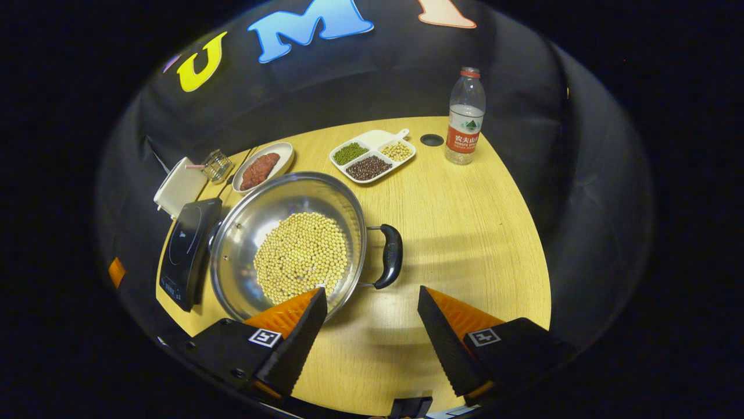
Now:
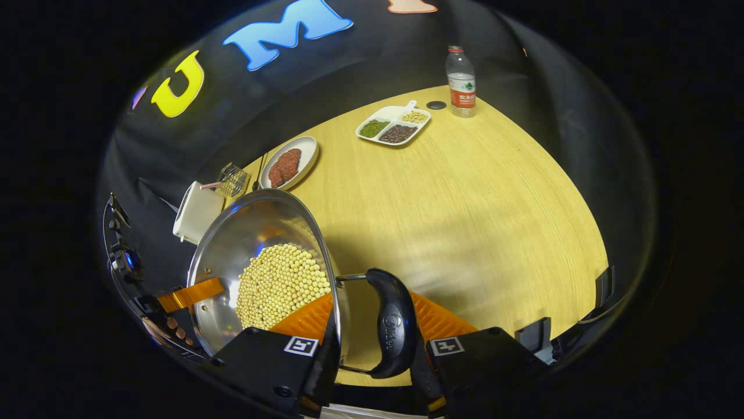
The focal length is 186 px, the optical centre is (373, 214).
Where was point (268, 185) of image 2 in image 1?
[239, 183]
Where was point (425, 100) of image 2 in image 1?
[422, 131]
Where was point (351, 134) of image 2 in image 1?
[328, 153]
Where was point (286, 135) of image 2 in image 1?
[275, 135]
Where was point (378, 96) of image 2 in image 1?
[377, 115]
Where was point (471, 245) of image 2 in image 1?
[375, 324]
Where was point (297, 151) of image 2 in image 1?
[275, 157]
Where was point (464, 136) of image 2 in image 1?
[441, 189]
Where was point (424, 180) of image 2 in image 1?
hidden
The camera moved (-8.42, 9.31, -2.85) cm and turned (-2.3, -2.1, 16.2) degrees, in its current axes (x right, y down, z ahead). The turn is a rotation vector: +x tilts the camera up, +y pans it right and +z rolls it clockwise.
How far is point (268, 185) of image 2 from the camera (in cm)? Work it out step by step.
In image 1: (239, 183)
Lens distortion: too large to triangulate
Depth ≈ 46.3 cm
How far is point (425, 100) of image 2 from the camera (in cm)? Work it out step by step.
In image 1: (422, 131)
Lens distortion: too large to triangulate
Depth ≈ 45.0 cm
